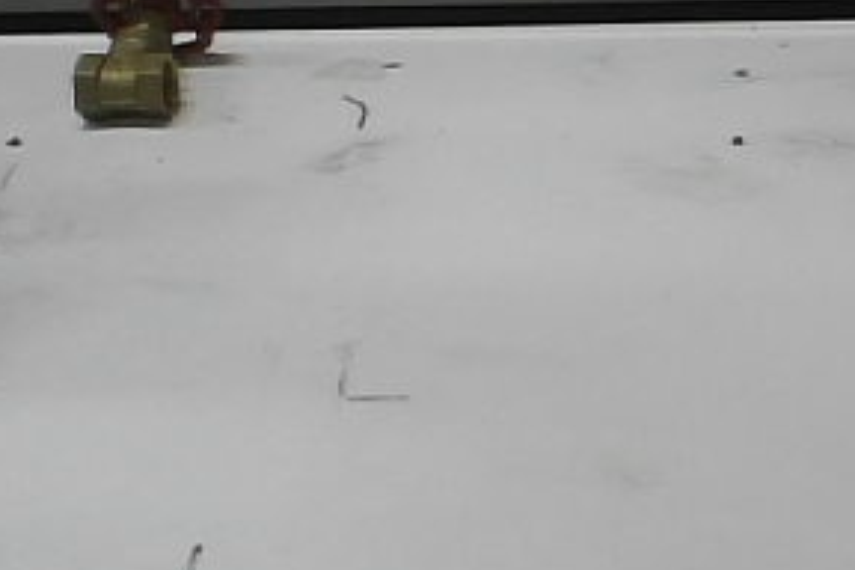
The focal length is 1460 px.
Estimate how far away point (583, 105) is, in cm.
58.3
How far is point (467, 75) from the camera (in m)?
0.610
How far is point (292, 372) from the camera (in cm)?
41.4
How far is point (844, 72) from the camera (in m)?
0.606
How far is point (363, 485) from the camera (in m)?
0.369
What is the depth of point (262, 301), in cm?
44.9
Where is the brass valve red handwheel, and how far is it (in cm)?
(152, 7), 59.8 cm
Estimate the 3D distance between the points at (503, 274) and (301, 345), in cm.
6.9
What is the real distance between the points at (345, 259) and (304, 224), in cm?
3.1
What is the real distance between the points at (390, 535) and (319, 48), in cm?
32.5
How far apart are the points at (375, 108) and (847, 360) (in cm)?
24.7
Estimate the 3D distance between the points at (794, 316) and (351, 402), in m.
0.132
